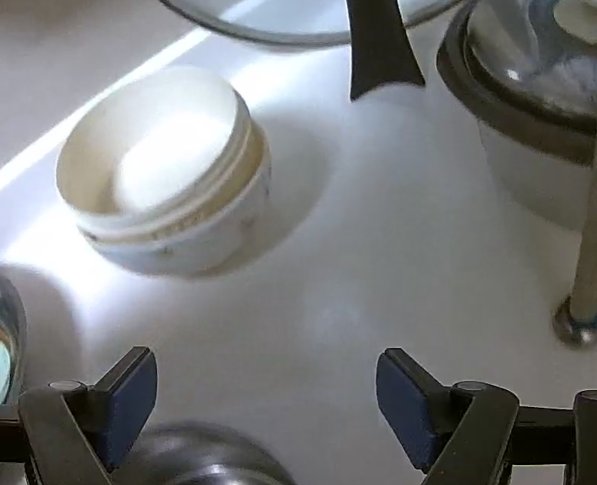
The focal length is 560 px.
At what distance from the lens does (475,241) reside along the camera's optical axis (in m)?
0.314

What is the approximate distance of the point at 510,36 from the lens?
277mm

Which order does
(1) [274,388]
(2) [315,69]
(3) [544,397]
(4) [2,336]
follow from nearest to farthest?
1. (3) [544,397]
2. (1) [274,388]
3. (4) [2,336]
4. (2) [315,69]

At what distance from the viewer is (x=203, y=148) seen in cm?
35.2

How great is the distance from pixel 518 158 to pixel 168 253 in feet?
0.621

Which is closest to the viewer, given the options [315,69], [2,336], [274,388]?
[274,388]

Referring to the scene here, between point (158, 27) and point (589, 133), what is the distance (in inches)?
13.29

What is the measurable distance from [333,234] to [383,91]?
143 mm

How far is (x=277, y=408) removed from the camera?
27.6cm

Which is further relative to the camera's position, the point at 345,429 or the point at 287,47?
the point at 287,47

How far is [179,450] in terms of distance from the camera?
0.234 m

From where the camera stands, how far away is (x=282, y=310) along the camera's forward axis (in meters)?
0.314

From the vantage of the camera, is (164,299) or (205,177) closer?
(205,177)

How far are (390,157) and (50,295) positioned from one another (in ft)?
0.806

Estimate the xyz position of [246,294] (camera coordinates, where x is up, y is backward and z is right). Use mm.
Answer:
(-29, -327, -30)

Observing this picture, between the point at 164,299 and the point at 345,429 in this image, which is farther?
the point at 164,299

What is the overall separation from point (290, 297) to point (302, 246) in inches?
1.45

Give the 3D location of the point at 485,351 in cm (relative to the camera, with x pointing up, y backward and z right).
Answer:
(-5.4, -27.0, 9.2)

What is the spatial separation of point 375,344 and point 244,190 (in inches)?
4.04

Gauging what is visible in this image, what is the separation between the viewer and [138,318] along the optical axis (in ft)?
1.090

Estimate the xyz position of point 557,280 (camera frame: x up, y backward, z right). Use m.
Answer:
(-0.021, -0.284, 0.137)

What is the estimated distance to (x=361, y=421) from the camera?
262 mm

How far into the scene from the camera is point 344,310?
306 millimetres
